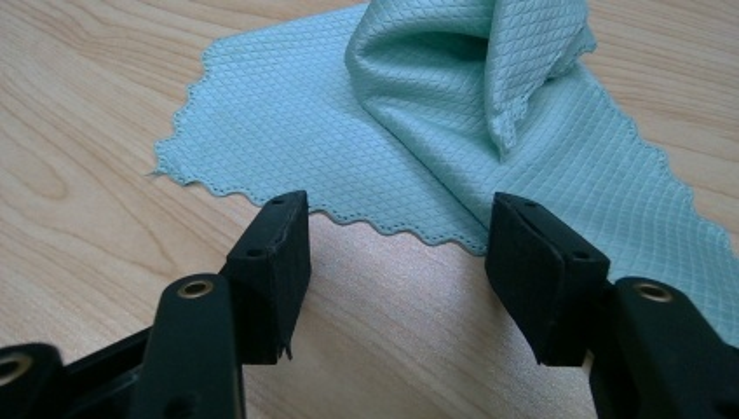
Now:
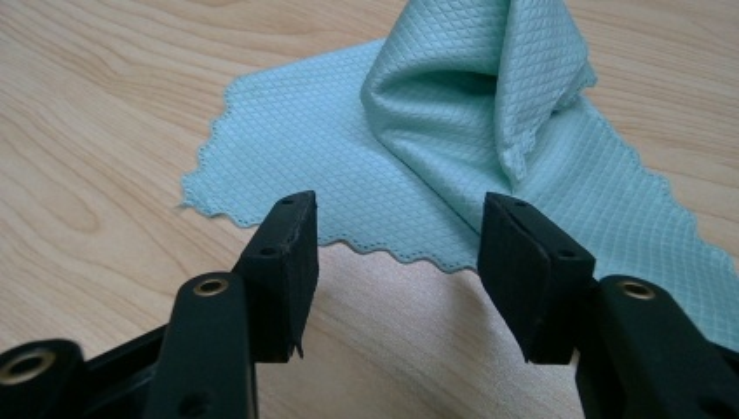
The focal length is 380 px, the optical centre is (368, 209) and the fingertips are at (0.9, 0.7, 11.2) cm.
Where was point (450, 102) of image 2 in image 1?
[439, 67]
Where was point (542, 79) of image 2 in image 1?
[537, 41]
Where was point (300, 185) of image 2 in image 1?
[280, 154]
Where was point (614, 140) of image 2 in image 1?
[611, 110]
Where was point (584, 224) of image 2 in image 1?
[575, 196]
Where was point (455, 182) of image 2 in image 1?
[441, 151]
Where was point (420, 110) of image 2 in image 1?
[407, 75]
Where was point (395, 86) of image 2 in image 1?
[381, 49]
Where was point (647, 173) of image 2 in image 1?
[644, 145]
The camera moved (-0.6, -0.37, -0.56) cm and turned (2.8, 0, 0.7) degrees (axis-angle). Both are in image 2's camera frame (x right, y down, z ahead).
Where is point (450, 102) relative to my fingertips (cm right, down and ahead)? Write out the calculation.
Same point in image 1: (439, 67)
Lens distortion: small
With the camera's turn undone = (439, 67) rotated by (-2.8, 0, -0.7) degrees = (436, 87)
Shift in y = 87 − 102 = -15 px
Pixels from centre = 87 − 209 = -122 px
Depth = (focal length × move down − pixels from centre × move ahead) / shift = (380 × (-0.37) − (-122) × (-0.56)) / (-15) = (-140.6 − 68.32) / (-15) = -208.92 / (-15) = 13.9 cm
Right of the camera = (x − centre x) × depth / focal length = (450 − 368) × 13.9 / 380 = 3.0 cm
Down from the camera = (y − centre y) × depth / focal length = (102 − 209) × 13.9 / 380 = -3.9 cm
From the fingertips = (right, down, depth) − fingertips = (3.0, -3.9, 13.9) − (0.9, 0.7, 11.2) = (2.1, -4.6, 2.7) cm
If I closed now, would that point be between the fingertips? no
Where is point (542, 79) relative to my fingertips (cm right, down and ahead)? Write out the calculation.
Same point in image 1: (537, 41)
Lens distortion: small
With the camera's turn undone = (537, 41) rotated by (-2.8, 0, -0.7) degrees = (532, 61)
Shift in y = 61 − 79 = -18 px
Pixels from centre = 61 − 209 = -148 px
Depth = (focal length × move down − pixels from centre × move ahead) / shift = (380 × (-0.37) − (-148) × (-0.56)) / (-18) = (-140.6 − 82.88) / (-18) = -223.48 / (-18) = 12.4 cm
Right of the camera = (x − centre x) × depth / focal length = (542 − 368) × 12.4 / 380 = 5.7 cm
Down from the camera = (y − centre y) × depth / focal length = (79 − 209) × 12.4 / 380 = -4.2 cm
From the fingertips = (right, down, depth) − fingertips = (5.7, -4.2, 12.4) − (0.9, 0.7, 11.2) = (4.8, -4.9, 1.2) cm
If I closed now, would that point be between the fingertips? no
